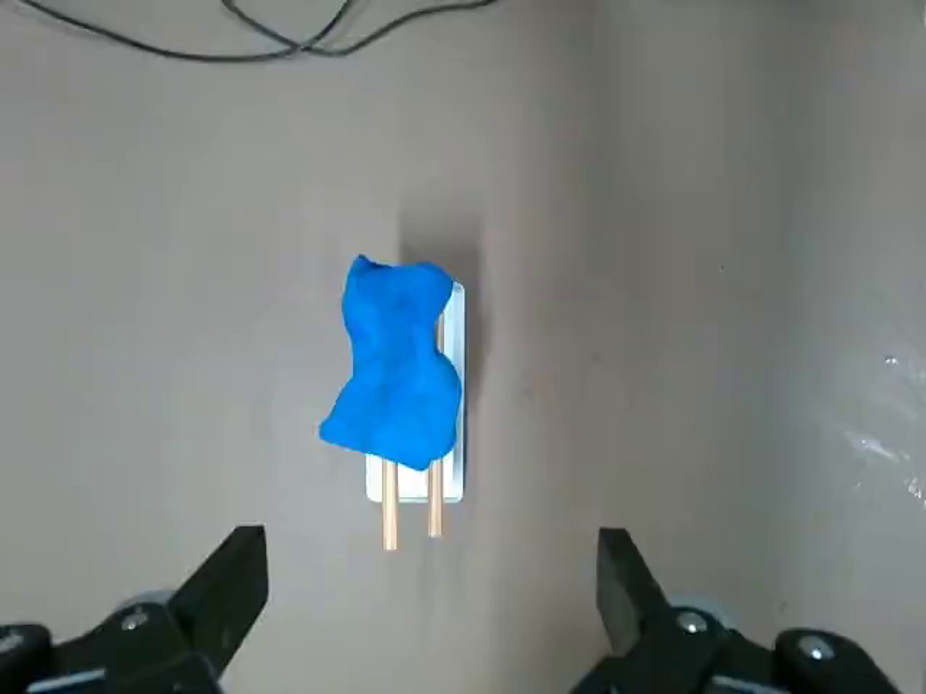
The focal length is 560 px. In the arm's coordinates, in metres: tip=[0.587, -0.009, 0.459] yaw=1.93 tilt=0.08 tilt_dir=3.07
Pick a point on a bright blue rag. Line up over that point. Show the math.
Bright blue rag: pixel (394, 412)
Going straight down, the gripper lands at: (449, 398)
Error right in the image ≈ -0.043 m
Error up in the image ≈ -0.009 m
Image right, in the arm's axes = (cos(yaw), sin(yaw)) = (cos(1.93), sin(1.93)) = (-0.352, 0.936)
Image up, in the arm's axes = (-sin(yaw), cos(yaw)) = (-0.936, -0.352)
Move = error right × image right + error up × image up = -0.043 × (-0.352, 0.936) + (-0.009) × (-0.936, -0.352) = (0.024, -0.037) m
New position = tip + move = (0.587, -0.009) + (0.024, -0.037) = (0.611, -0.046) m
Length of the move = √(0.024² + (-0.037)²) = 0.044 m
Lined up already (within 0.02 m)? 0.044 ≥ 0.02, so no
